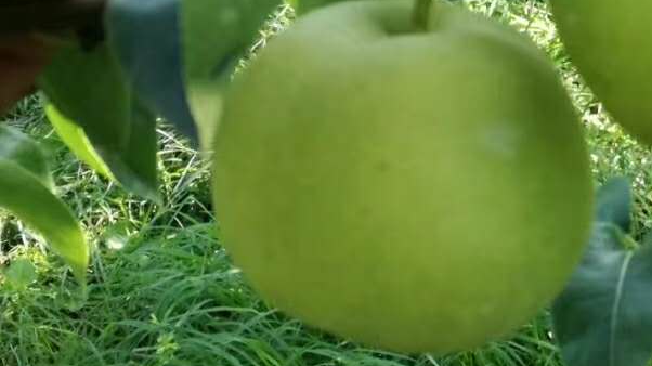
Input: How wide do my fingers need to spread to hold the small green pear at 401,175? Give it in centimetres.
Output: 6.4 centimeters
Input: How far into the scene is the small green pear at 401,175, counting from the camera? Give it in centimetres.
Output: 37.7 centimeters
